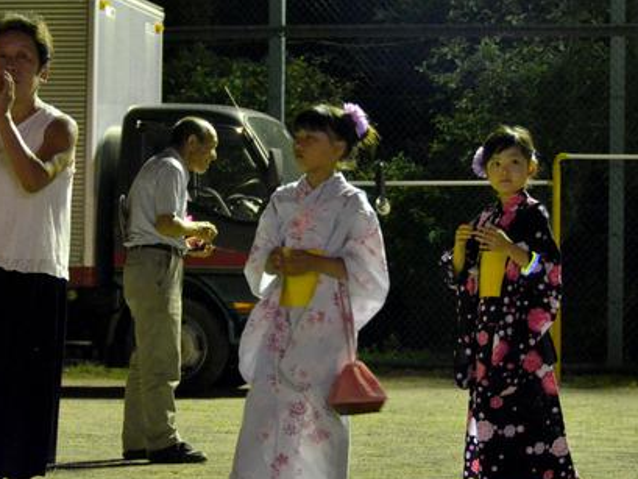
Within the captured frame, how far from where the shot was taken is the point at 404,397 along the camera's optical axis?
861 inches

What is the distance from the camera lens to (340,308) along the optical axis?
1100 cm

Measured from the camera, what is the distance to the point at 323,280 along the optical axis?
11.0 m

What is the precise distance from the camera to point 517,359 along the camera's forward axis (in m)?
11.4

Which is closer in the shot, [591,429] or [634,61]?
[591,429]

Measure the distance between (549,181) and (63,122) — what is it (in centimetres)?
1406

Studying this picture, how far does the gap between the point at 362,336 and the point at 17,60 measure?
15.6 m

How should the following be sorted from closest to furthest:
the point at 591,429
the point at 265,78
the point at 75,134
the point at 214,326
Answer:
the point at 75,134 < the point at 591,429 < the point at 214,326 < the point at 265,78

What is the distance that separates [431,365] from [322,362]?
572 inches

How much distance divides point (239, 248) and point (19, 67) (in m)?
11.3

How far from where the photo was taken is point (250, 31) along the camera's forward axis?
25700 millimetres

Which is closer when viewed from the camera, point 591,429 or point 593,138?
point 591,429

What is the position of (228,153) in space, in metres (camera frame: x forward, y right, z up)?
(21.96, -0.65, 0.62)

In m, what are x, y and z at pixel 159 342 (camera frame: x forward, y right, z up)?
(15.24, -0.80, -0.52)

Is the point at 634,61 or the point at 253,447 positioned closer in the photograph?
the point at 253,447

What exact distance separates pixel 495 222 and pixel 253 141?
414 inches

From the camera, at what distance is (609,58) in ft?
82.8

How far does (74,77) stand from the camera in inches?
865

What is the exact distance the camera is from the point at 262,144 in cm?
2219

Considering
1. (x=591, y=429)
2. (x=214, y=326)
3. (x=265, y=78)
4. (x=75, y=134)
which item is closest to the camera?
(x=75, y=134)

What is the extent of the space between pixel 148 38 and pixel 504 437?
12921 mm

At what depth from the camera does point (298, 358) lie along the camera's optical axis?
10.9 m

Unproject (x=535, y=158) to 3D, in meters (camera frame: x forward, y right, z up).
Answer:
(11.80, 0.84, 0.32)
